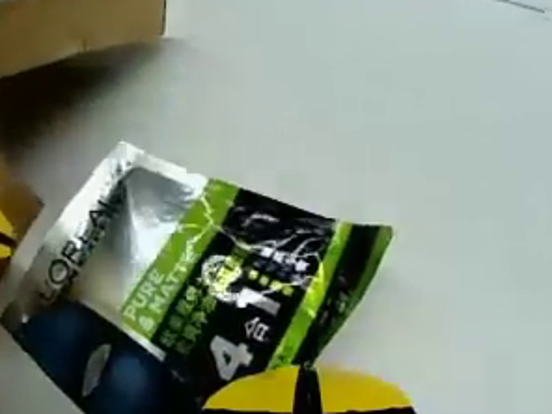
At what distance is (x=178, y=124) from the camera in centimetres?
20.8

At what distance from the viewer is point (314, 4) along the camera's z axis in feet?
0.829

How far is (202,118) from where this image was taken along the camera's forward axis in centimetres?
20.6

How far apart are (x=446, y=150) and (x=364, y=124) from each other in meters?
0.041

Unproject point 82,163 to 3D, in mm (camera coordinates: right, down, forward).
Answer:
(-112, -25, 208)

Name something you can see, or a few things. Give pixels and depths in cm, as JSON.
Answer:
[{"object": "pouch", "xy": [213, 288], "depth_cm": 15.0}]

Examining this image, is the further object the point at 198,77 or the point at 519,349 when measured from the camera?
the point at 198,77

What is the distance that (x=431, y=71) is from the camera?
0.641 ft

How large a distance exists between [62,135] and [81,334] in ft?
0.463

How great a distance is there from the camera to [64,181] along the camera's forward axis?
20.3 cm

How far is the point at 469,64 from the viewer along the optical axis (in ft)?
0.636

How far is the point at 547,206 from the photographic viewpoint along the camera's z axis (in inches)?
5.54

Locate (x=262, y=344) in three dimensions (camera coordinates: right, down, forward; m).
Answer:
(-0.006, 0.049, 0.136)

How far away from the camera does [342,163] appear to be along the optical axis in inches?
6.81

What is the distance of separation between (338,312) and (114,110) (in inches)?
7.18

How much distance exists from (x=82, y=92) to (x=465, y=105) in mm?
247

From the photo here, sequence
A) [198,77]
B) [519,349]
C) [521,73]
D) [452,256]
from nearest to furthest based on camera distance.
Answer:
[519,349], [452,256], [521,73], [198,77]

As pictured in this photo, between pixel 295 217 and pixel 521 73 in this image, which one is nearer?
pixel 295 217
